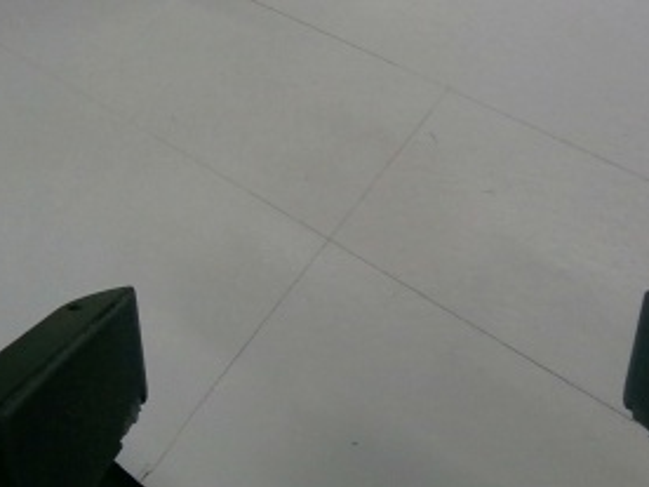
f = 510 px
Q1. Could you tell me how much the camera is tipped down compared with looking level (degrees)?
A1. 62

